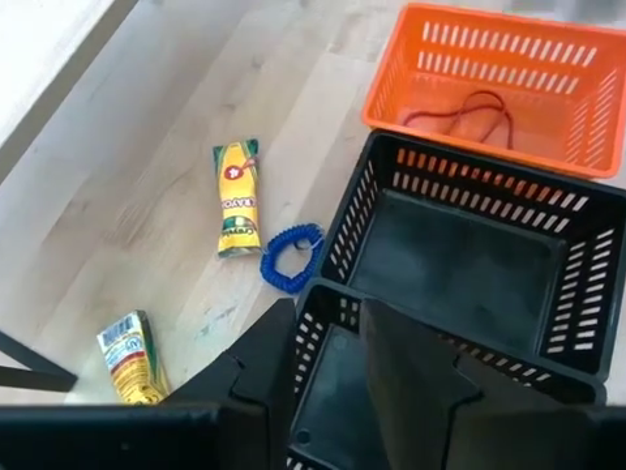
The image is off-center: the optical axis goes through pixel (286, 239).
1. Give the blue coil's location relative to the fingertip point as (x, y, z) in millimetres; axes follow the camera with x right, y down, z forward.
(5, -24, 199)
